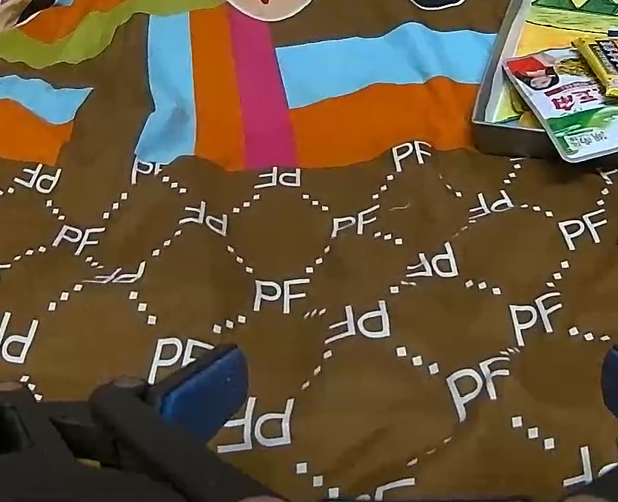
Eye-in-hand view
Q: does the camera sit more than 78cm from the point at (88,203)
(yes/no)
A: no
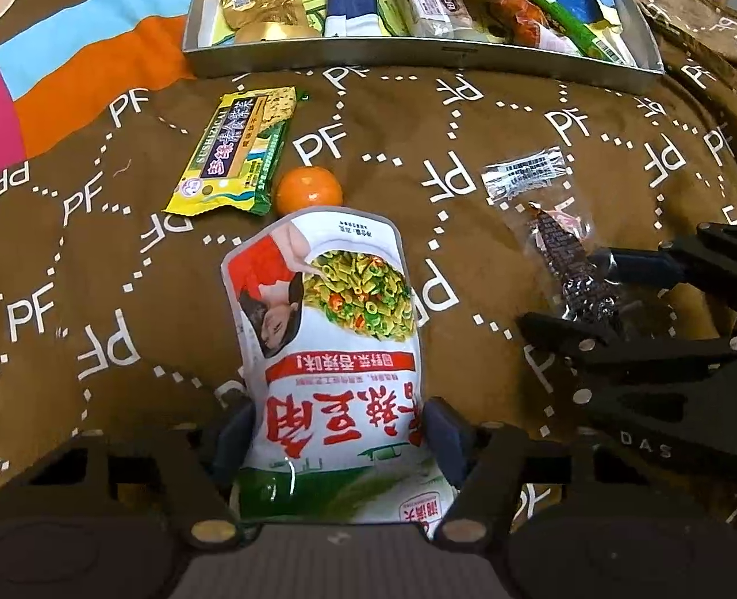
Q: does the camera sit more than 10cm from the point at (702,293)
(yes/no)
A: yes
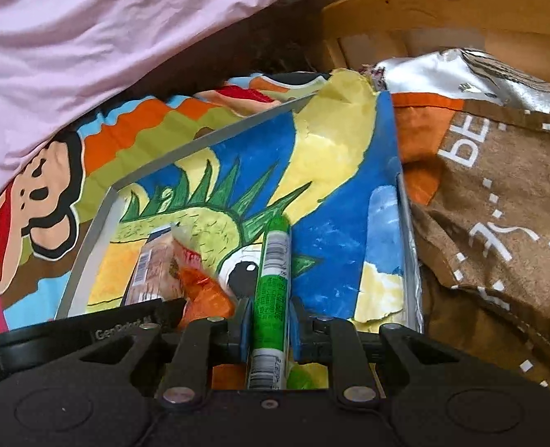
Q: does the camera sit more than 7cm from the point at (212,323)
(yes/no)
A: yes
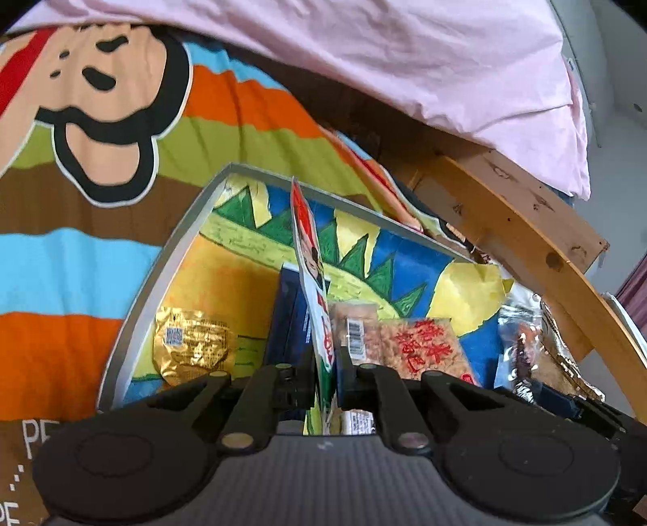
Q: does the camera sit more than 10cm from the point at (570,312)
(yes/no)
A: yes
